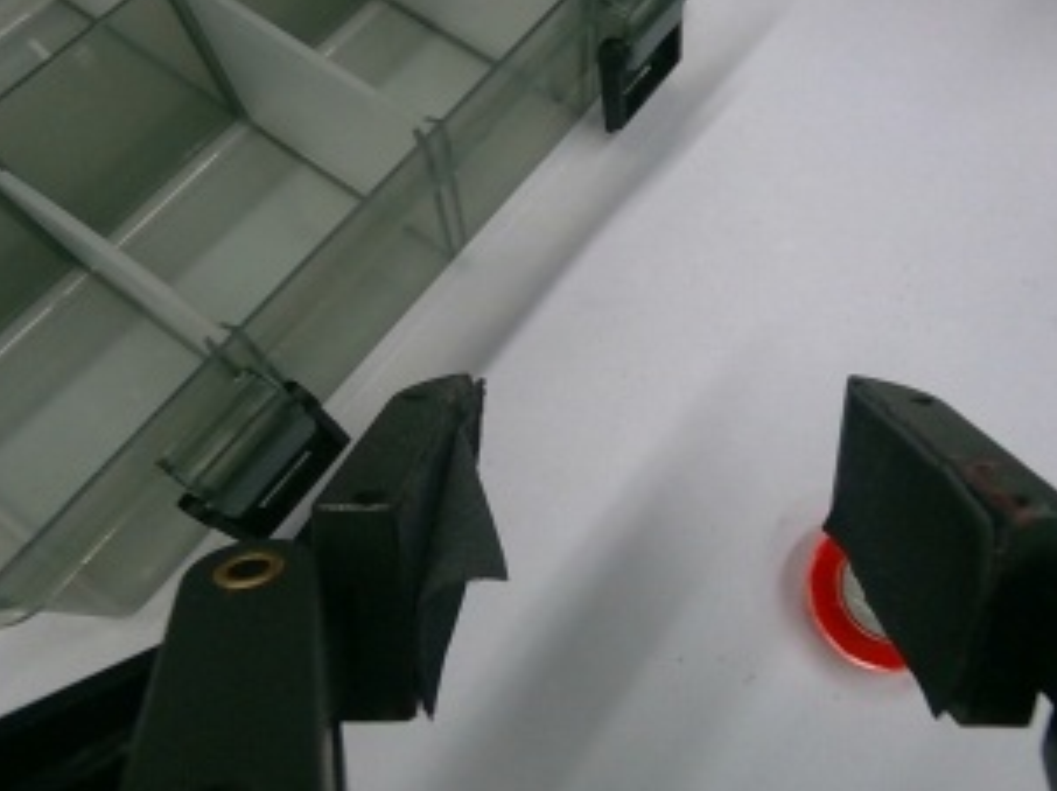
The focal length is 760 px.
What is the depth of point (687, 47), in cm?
19.2
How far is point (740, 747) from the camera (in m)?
0.137
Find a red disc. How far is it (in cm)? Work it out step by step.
Position in the image: (859, 642)
Opposite edges: (813, 559), (872, 666)
Span in pixels = sqrt((872 - 813)**2 + (666 - 559)**2) = 122 px
Real span ~ 2.1 cm
Distance = focal length * real span / span in pixels = 760 * 2.1 / 122 = 13.1 cm
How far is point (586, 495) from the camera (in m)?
0.151
